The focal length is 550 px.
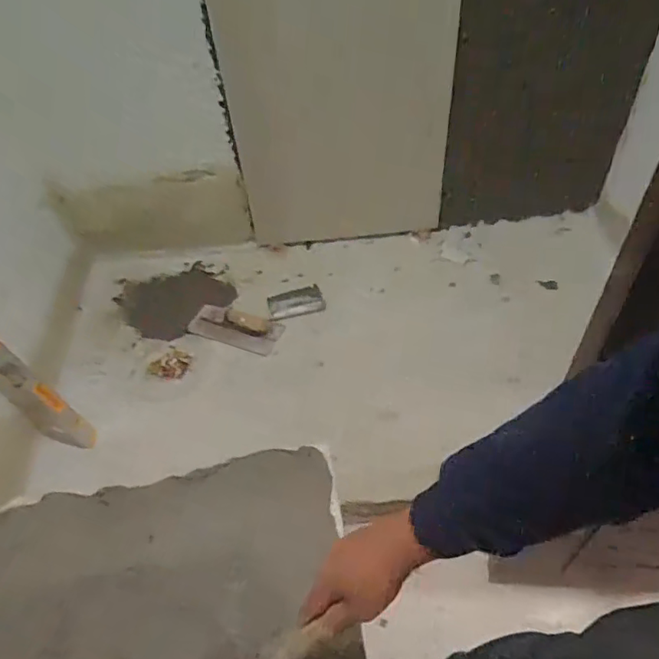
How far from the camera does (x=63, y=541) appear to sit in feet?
2.56

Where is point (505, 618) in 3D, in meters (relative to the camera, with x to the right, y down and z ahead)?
(0.338, 0.556, 1.066)

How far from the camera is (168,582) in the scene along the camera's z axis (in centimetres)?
74.4

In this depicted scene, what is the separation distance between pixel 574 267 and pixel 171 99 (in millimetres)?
1317

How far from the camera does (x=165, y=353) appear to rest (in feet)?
5.18

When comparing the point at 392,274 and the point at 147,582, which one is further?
the point at 392,274

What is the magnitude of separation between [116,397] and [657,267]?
1.38 meters

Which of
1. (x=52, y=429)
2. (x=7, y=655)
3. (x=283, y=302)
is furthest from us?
(x=283, y=302)

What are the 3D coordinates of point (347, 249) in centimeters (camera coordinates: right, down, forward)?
(5.5, -24.6, 170.3)

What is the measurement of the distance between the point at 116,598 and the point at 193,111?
55.53 inches

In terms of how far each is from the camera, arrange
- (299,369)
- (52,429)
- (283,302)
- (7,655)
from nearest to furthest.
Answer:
(7,655), (52,429), (299,369), (283,302)

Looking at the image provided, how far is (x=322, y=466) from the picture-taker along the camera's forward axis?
80.3 cm

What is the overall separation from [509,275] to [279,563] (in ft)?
4.04

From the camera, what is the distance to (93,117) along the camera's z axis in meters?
1.73

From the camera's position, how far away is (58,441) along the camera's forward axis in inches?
53.34

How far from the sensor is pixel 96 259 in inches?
71.82

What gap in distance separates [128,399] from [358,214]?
932 mm

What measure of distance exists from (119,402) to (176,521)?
0.80 metres

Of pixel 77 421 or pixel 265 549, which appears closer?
pixel 265 549

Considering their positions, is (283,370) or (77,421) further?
(283,370)

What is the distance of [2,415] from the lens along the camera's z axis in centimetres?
126.9

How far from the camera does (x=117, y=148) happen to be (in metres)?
1.83

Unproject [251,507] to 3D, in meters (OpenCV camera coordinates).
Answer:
(-0.110, 0.253, 0.787)
